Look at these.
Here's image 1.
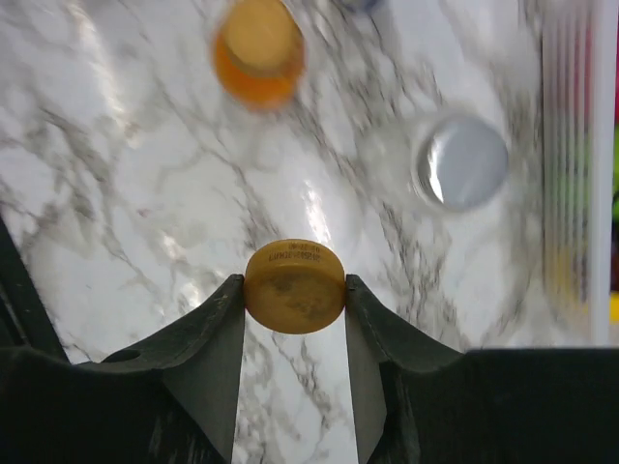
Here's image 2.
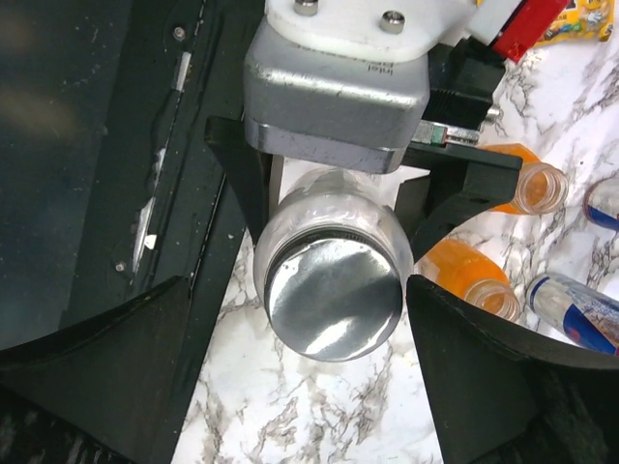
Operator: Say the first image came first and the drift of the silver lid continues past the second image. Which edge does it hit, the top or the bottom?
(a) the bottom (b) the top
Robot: a
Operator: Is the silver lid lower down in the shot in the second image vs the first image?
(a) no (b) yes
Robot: b
